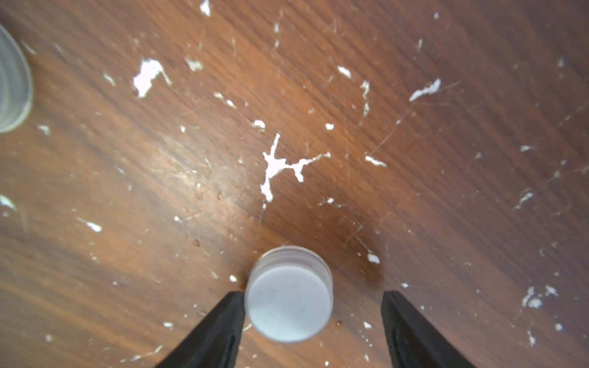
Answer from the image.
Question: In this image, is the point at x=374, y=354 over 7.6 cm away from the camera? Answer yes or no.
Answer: yes

